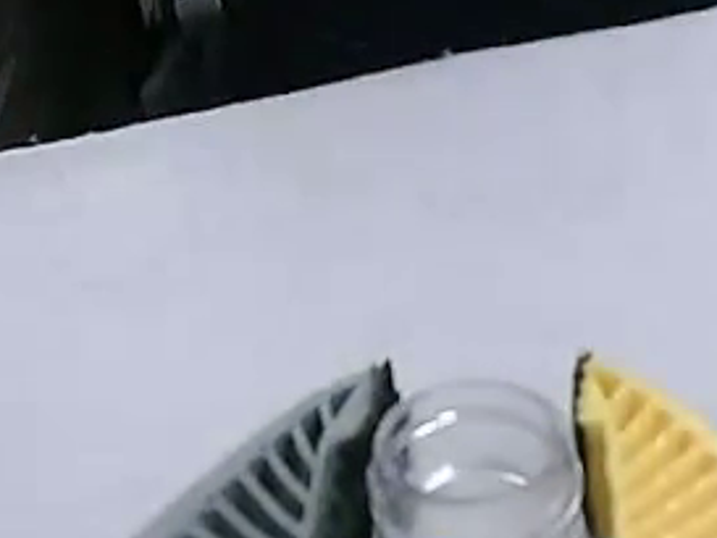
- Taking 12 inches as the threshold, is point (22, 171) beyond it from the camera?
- yes
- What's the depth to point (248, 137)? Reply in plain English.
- Depth: 16.2 inches.
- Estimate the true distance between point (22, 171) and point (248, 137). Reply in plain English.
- About 3.1 inches apart.
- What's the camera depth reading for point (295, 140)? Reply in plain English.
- The camera is 16.0 inches from point (295, 140).
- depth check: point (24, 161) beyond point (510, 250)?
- yes
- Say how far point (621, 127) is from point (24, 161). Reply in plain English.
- About 8.2 inches, straight-line.
